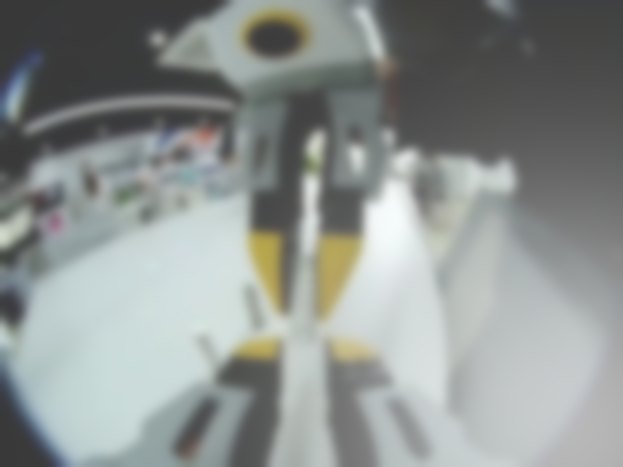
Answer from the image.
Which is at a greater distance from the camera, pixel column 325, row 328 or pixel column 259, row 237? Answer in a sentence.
Of pixel column 325, row 328 and pixel column 259, row 237, the more remote from the camera is pixel column 325, row 328.

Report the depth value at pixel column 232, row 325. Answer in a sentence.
Pixel column 232, row 325 has a depth from the camera of 23.1 cm.

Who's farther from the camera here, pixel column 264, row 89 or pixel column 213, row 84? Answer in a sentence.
Ranking pixel column 264, row 89 and pixel column 213, row 84 by depth, the farther comes out as pixel column 213, row 84.

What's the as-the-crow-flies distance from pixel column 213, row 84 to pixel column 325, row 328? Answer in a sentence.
In the real scene, pixel column 213, row 84 and pixel column 325, row 328 are separated by 456.1 cm, point to point.

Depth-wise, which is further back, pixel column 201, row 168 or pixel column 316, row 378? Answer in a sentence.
Between pixel column 201, row 168 and pixel column 316, row 378, the more distant from the lens is pixel column 201, row 168.

